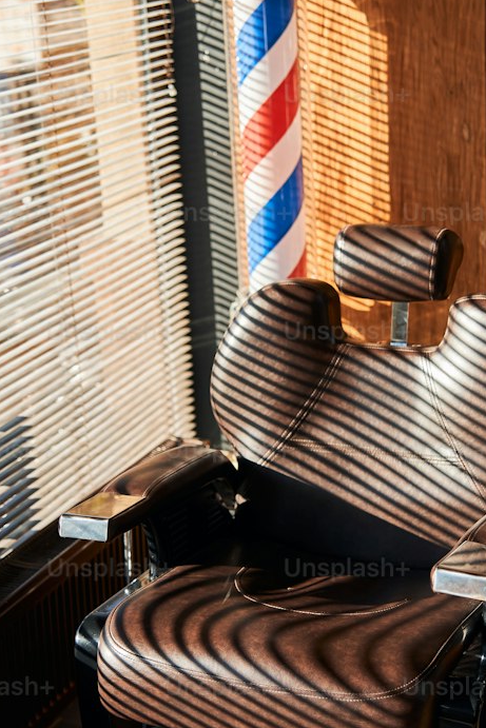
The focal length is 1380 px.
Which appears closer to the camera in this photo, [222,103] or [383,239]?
[383,239]

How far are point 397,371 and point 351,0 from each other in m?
1.11

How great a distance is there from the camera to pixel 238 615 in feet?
7.37

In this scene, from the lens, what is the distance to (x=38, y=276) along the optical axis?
10.0ft

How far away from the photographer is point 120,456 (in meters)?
3.48

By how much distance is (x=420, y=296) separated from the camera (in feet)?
8.11

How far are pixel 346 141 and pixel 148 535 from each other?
129 cm

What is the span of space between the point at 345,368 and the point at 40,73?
3.28 feet

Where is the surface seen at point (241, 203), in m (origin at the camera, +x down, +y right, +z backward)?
(-0.39, 0.00, -3.39)

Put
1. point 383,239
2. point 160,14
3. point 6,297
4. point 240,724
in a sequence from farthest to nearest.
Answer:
point 160,14
point 6,297
point 383,239
point 240,724

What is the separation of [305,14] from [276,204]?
51cm

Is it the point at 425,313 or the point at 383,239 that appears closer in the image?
the point at 383,239

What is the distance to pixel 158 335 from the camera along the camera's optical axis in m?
3.67

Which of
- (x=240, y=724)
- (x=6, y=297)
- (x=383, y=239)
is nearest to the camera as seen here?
(x=240, y=724)

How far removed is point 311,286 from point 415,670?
2.84 feet

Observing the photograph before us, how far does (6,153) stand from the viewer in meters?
2.94

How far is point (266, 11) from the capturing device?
3.09m

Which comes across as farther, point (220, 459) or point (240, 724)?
point (220, 459)

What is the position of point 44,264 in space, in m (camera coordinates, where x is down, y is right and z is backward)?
(-0.22, -0.44, -3.09)

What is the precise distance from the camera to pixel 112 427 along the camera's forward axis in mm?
3420

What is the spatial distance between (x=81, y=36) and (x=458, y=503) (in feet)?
4.82

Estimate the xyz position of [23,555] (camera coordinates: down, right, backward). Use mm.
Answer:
(407, -465, -2938)

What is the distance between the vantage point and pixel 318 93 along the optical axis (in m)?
3.39
